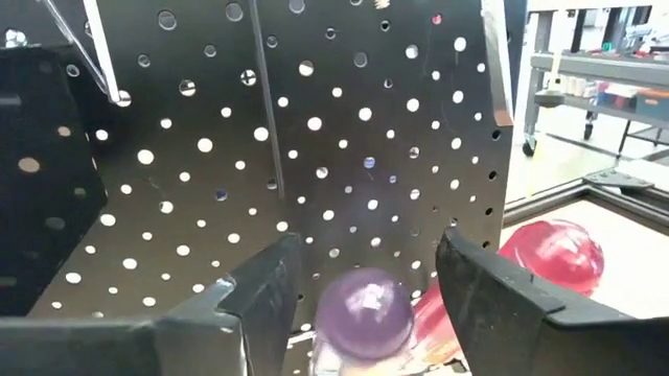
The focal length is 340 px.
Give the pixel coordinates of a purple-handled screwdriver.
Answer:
[365,309]

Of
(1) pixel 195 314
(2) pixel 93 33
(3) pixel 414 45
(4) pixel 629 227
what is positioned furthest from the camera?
(4) pixel 629 227

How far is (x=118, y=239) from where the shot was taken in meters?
0.16

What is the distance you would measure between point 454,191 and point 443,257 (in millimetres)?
108

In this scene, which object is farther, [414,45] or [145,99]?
[414,45]

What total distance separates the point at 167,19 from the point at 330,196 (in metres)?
0.11

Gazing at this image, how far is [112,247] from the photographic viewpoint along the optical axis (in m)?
0.16

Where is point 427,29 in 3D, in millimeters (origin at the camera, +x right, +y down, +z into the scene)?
(42, -76, 159)

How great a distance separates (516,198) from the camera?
19.29 inches

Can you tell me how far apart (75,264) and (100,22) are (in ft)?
0.35

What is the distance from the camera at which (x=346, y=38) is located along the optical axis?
0.15m

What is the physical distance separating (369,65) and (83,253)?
159mm

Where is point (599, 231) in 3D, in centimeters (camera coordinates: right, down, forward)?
(33.7, 5.1, 43.0)

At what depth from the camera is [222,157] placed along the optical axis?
0.16 metres

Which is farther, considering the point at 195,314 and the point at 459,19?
the point at 459,19

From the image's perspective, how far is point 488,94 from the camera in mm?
183

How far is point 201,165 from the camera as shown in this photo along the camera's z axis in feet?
0.51

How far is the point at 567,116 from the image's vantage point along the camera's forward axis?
2740 millimetres
